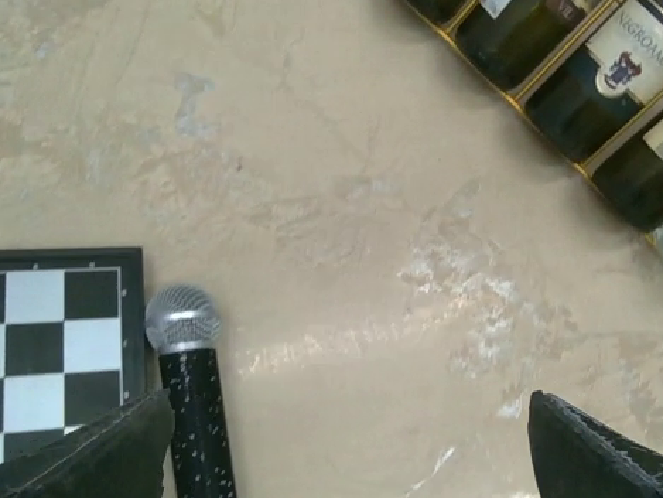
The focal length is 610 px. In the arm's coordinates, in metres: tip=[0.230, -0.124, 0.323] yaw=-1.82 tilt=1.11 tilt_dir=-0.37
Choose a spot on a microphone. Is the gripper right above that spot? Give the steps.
Microphone: at (198, 478)
Spot straight below the gripper: (264, 438)
Error right in the image ≈ -0.044 m
Error up in the image ≈ -0.028 m
Image right, in the arm's axes = (cos(yaw), sin(yaw)) = (cos(-1.82), sin(-1.82)) = (-0.247, -0.969)
Image up, in the arm's axes = (-sin(yaw), cos(yaw)) = (0.969, -0.247)
Move = error right × image right + error up × image up = -0.044 × (-0.247, -0.969) + (-0.028) × (0.969, -0.247) = (-0.016, 0.050) m
Target = tip + move = (0.230, -0.124) + (-0.016, 0.050) = (0.214, -0.074) m
Distance to move = √((-0.016)² + 0.050²) = 0.052 m
Lined up (within 0.02 m)? 0.052 ≥ 0.02, so no
